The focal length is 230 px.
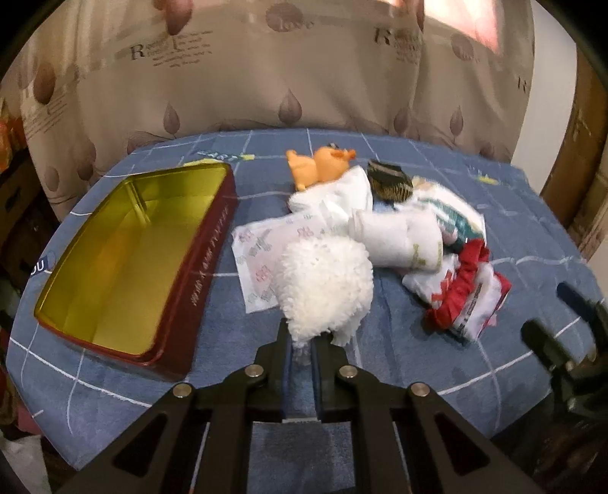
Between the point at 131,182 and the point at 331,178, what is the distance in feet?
0.913

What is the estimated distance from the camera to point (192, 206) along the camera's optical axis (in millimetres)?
274

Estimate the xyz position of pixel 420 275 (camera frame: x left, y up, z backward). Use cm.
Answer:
(-10.5, -1.1, -18.5)

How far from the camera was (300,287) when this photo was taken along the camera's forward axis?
10.8 cm

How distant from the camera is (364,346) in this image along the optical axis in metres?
0.159

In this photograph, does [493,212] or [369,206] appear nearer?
[369,206]

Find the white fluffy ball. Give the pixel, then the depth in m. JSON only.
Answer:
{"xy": [325, 291], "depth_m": 0.107}

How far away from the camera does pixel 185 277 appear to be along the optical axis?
0.494ft

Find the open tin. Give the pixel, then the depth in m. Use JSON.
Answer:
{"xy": [212, 266], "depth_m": 0.204}

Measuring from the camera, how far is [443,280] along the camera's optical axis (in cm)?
17.7

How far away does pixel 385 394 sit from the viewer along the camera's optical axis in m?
0.063

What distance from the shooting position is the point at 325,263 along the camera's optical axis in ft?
0.368

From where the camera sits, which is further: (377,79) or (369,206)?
(377,79)

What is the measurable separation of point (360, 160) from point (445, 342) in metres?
0.329

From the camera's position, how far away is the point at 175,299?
137 millimetres

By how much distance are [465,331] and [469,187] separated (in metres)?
0.343

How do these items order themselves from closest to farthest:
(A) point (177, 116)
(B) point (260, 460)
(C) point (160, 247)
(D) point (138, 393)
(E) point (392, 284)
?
(B) point (260, 460), (D) point (138, 393), (E) point (392, 284), (C) point (160, 247), (A) point (177, 116)

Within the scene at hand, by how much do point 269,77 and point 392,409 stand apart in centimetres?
53.7

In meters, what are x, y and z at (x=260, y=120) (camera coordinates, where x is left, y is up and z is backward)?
(0.089, 0.317, -0.446)
